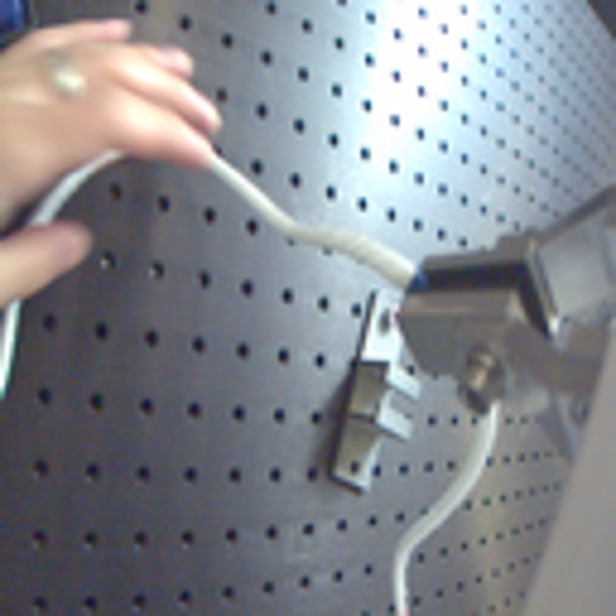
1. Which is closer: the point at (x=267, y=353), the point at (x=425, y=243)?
The point at (x=267, y=353)
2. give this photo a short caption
hand holding a cable by a perforated panel
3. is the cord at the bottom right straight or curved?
it's curved, bending as it hangs down.
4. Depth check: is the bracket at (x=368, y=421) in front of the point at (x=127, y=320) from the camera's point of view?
No
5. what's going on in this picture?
a hand is holding a pale cable in front of a dark metal panel full of holes, with a small metal bracket on the panel and a grey metal device on the right.
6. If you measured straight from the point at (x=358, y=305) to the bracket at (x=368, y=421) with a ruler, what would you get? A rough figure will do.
Roughly 6 centimeters
